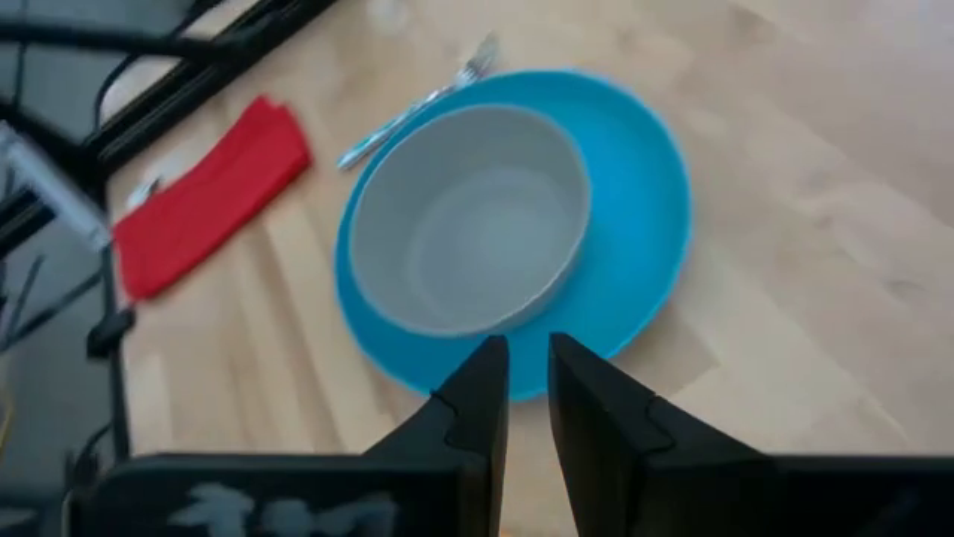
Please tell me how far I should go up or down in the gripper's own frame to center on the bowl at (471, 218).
3 centimeters down

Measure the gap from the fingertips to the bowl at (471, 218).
~26 centimeters

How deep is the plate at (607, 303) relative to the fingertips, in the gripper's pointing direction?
~17 centimeters

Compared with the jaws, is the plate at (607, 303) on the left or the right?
right

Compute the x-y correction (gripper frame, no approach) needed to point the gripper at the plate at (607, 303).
7 centimeters to the right, 7 centimeters down

